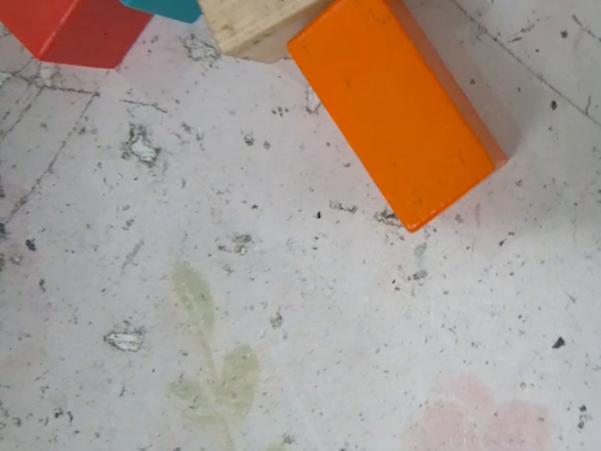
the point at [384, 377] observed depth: 20 cm.
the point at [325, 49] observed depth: 16 cm.
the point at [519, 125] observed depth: 17 cm.
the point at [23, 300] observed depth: 25 cm.
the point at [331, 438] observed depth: 21 cm.
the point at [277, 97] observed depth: 20 cm.
